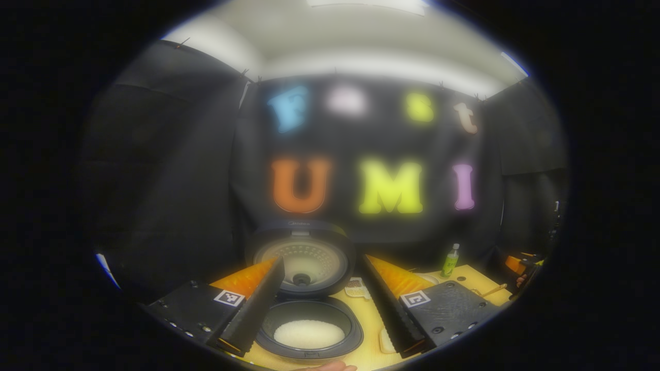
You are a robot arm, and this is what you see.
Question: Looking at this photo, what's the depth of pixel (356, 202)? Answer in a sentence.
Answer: In camera coordinates, pixel (356, 202) has a depth of 31.0 in.

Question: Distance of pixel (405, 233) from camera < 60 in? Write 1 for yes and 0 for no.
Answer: 1

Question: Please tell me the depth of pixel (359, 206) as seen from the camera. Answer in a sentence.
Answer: Seen from the camera, pixel (359, 206) lies at a depth of 30.9 in.

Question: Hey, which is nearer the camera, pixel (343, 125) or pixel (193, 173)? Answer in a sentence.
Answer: When pixel (343, 125) and pixel (193, 173) are compared by distance to the camera, the closer is pixel (193, 173).

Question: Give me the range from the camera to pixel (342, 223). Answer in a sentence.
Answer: The z-distance from the camera to pixel (342, 223) is 30.6 in.

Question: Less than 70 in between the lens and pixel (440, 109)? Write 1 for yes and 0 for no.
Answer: 1

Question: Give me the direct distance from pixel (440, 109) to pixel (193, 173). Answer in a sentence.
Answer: The vector from pixel (440, 109) to pixel (193, 173) has a length of 60.0 in.

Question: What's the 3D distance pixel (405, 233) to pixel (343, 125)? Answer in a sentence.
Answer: The actual distance between pixel (405, 233) and pixel (343, 125) is close to 28.8 in.

